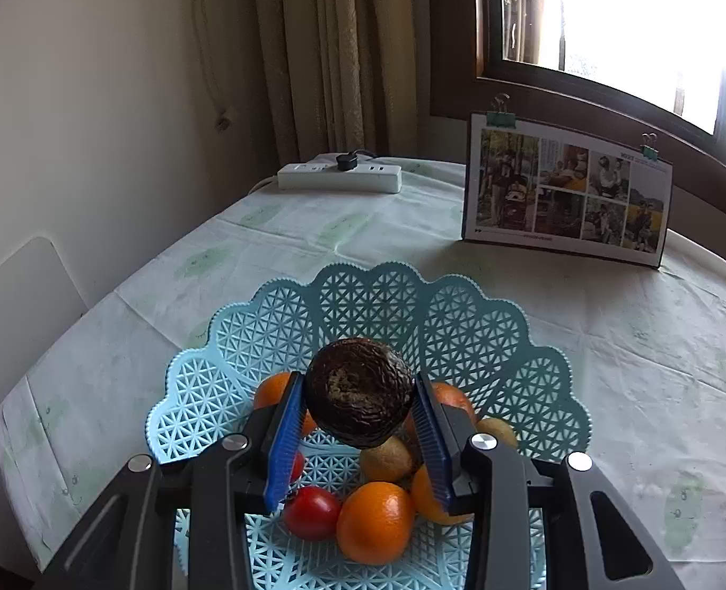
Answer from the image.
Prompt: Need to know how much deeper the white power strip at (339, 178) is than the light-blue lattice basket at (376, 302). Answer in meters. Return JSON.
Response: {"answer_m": 0.228}

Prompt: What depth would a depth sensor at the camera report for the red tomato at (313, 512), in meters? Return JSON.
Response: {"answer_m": 0.123}

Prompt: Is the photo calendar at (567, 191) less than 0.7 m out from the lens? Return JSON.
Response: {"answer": true}

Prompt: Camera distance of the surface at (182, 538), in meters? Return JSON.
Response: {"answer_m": 0.083}

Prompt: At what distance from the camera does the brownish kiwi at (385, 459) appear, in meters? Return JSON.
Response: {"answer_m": 0.143}

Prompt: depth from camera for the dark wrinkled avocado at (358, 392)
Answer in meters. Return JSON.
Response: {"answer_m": 0.107}

